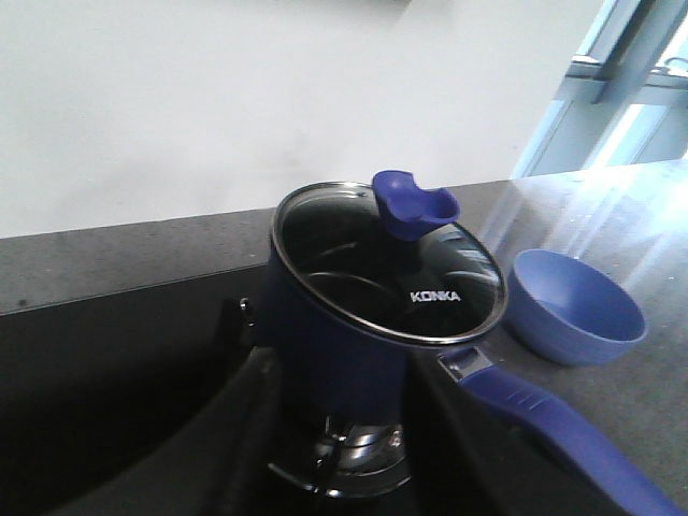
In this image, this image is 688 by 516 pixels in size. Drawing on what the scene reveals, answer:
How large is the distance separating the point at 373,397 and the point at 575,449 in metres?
0.118

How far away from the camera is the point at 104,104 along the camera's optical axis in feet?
1.464

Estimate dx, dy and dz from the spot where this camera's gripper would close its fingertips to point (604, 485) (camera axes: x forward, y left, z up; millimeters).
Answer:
(95, -103, -65)

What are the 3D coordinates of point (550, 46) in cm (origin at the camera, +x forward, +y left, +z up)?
(78.9, -30.4, 28.0)

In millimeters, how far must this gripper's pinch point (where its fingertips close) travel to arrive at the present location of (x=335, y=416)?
223

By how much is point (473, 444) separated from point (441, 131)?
2.333 ft

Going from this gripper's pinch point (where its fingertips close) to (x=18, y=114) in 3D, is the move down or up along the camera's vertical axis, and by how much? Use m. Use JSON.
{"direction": "up", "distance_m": 0.126}

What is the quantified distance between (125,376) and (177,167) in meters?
0.221

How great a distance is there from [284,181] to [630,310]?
412 mm

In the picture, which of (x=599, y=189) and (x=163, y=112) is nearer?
(x=163, y=112)

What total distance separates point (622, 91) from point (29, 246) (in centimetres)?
172.5

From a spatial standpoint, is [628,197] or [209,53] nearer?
[209,53]

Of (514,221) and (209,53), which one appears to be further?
(514,221)

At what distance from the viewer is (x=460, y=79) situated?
0.711 m

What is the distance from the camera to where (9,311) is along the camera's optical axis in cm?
40.6

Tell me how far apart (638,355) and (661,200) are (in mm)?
629

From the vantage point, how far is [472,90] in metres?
0.741

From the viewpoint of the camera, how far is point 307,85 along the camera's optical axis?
565mm

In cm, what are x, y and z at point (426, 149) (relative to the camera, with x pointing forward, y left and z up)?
(76.3, -11.7, 12.5)

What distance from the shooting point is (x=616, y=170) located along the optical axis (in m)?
1.200

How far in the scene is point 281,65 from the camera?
1.739ft

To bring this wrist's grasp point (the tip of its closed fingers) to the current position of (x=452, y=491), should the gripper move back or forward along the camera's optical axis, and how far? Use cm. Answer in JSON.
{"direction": "back", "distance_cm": 3.8}

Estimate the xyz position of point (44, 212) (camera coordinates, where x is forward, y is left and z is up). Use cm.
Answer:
(47.3, 26.5, 2.1)

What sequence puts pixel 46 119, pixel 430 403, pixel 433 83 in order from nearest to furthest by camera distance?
pixel 430 403, pixel 46 119, pixel 433 83

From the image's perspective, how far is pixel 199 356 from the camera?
42.8cm

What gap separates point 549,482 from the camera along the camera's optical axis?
0.072 meters

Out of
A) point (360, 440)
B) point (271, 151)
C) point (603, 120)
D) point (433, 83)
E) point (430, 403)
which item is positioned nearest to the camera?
point (430, 403)
